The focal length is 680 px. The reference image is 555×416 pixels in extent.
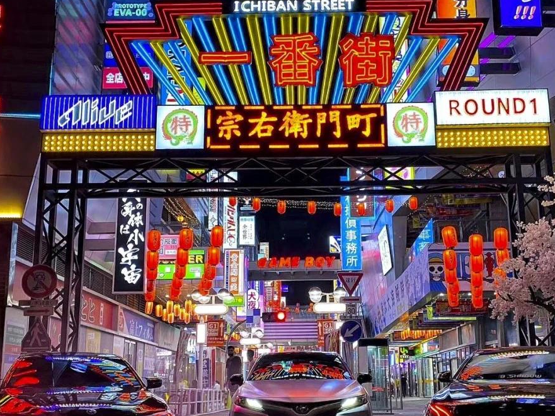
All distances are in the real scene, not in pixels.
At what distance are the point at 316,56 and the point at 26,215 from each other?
841 cm

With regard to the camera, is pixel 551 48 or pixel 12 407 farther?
pixel 551 48

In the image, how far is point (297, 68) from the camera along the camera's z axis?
58.7 ft

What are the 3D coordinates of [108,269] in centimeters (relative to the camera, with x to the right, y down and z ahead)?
(-605, 220, 2457)

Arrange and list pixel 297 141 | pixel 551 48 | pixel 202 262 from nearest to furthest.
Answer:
pixel 297 141, pixel 551 48, pixel 202 262

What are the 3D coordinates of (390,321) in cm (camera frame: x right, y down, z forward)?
(625, 625, 3696)

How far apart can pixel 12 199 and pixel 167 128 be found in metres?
4.35

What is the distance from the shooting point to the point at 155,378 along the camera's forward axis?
901 cm

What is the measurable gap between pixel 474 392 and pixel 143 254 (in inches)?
581

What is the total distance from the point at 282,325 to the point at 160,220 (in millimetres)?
44108

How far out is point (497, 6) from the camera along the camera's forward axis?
1772 centimetres

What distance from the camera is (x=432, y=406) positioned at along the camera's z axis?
7.52 meters

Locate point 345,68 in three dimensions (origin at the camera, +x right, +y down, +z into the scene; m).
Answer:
(1.83, -3.73, 18.15)

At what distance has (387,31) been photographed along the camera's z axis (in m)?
23.0

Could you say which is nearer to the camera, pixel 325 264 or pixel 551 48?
pixel 551 48

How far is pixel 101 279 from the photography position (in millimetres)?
23653

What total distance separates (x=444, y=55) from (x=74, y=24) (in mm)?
11395

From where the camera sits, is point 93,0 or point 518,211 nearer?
point 518,211

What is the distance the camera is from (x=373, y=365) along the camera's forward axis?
80.4 feet

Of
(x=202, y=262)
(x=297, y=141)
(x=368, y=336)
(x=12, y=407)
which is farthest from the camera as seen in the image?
(x=368, y=336)

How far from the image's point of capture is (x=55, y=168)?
55.8ft

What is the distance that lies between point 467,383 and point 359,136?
28.1ft

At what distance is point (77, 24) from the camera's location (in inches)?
846
